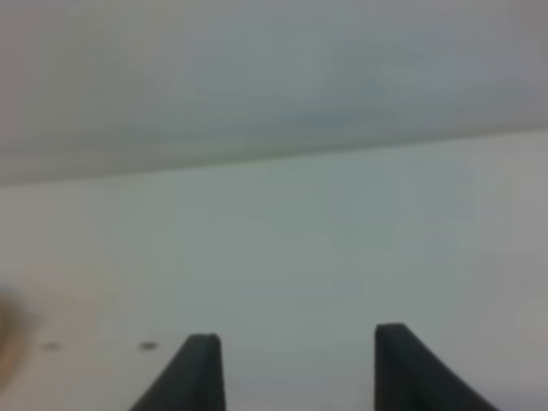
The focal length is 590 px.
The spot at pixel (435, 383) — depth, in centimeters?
Approximately 9.7 centimeters.
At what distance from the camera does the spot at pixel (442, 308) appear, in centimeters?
Somewhere near 43.5 centimeters.
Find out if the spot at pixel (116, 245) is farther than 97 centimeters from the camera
no
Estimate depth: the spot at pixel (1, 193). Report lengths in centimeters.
Its depth is about 56.4 centimeters.
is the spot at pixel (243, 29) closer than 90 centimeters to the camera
yes
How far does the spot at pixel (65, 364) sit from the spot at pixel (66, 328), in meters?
Roughly 0.031 meters.
